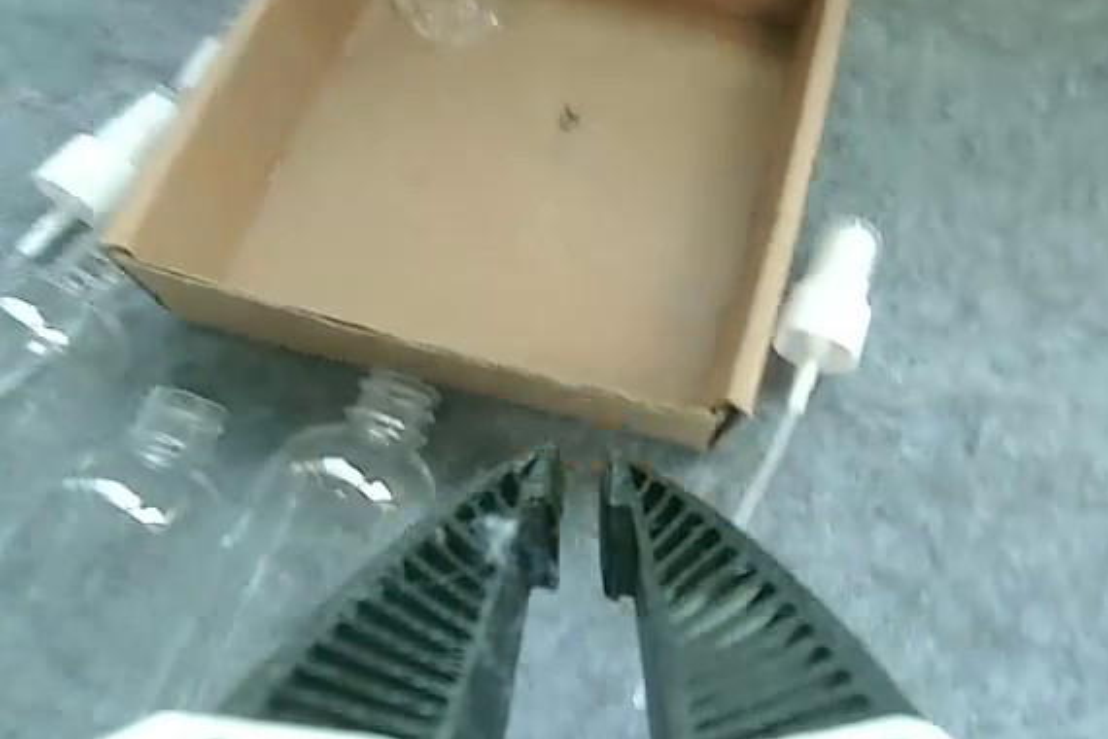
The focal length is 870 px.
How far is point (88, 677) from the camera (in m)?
0.200
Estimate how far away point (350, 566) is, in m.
0.213
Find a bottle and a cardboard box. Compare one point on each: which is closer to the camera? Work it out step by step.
Bottle: at (113, 559), depth ≈ 21.0 cm
Cardboard box: at (370, 193), depth ≈ 25.4 cm
Depths: 21.0 < 25.4
Answer: bottle
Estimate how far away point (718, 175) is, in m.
0.264
